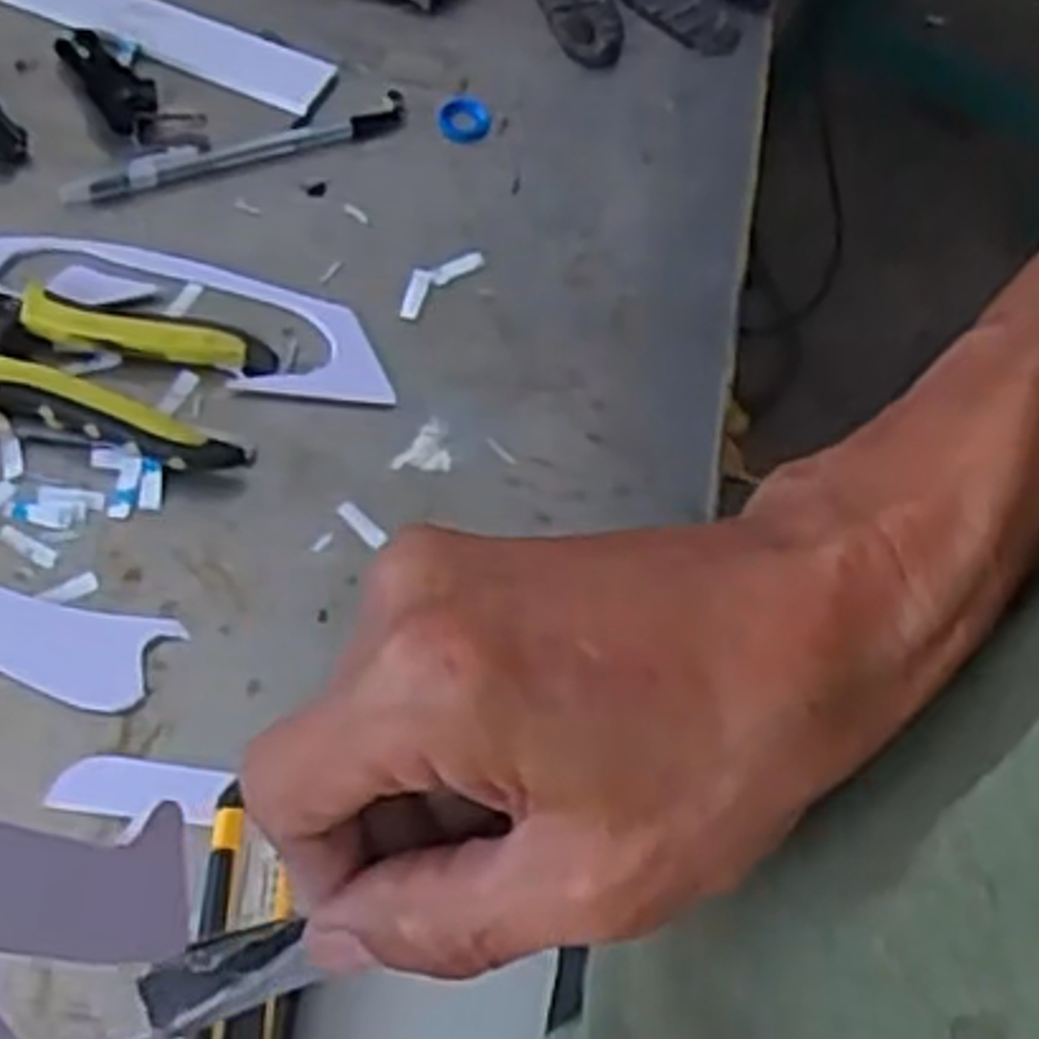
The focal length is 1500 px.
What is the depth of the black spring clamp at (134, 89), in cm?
65.5
